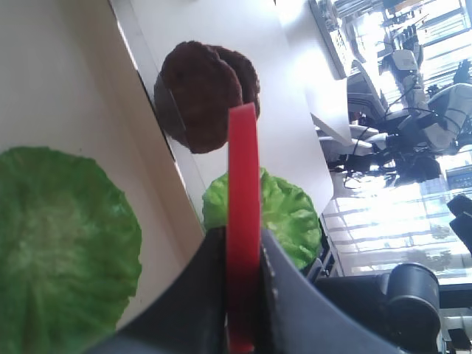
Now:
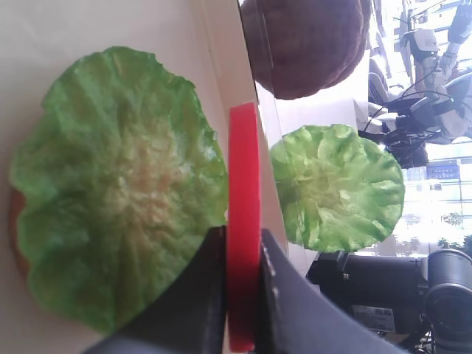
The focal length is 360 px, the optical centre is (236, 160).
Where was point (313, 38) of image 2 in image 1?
[207, 104]
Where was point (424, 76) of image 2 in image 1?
[404, 93]
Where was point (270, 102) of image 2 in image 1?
[187, 158]
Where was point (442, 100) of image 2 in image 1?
[423, 115]
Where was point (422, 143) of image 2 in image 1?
[414, 159]
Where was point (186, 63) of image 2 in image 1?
[103, 138]
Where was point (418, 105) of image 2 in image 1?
[405, 122]
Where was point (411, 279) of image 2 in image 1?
[371, 295]
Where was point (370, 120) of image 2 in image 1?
[357, 143]
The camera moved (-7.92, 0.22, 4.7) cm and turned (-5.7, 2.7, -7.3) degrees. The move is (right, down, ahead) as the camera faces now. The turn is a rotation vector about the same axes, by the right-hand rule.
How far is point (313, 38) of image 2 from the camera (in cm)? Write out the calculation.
Match in image 1: (207, 104)
Lens distortion: small
Corrected for the turn = (207, 104) rotated by (5.7, -2.7, 7.3) degrees = (199, 62)
Shift in x = 199 − 313 = -114 px
Pixels from centre = 199 − 236 = -37 px
Depth = (focal length × move right − pixels from centre × move ahead) / shift = (360 × (-7.92) − (-37) × 4.7) / (-114) = (-2851.2 − (-173.9)) / (-114) = -2677.3 / (-114) = 23.5 cm
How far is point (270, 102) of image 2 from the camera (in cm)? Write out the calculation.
Match in image 1: (187, 158)
Lens distortion: small
Corrected for the turn = (187, 158) rotated by (5.7, -2.7, 7.3) degrees = (172, 115)
Shift in x = 172 − 270 = -98 px
Pixels from centre = 172 − 236 = -64 px
Depth = (focal length × move right − pixels from centre × move ahead) / shift = (360 × (-7.92) − (-64) × 4.7) / (-98) = (-2851.2 − (-300.8)) / (-98) = -2550.4 / (-98) = 26.0 cm
